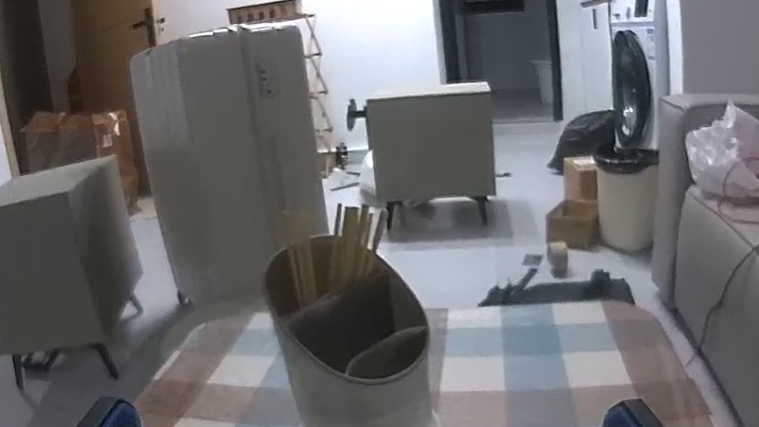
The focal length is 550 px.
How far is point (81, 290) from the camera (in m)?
1.12
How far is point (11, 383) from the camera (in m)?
1.22
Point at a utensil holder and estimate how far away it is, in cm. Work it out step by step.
Location: (367, 426)
Edge pixels: (289, 378), (429, 340)
Apparent size = sqrt((429 - 289)^2 + (378 - 340)^2) = 145 px
True size: about 11.0 cm
Distance from the camera = focal length * true size / apparent size = 550 * 11.0 / 145 = 41.7 cm
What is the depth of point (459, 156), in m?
1.89
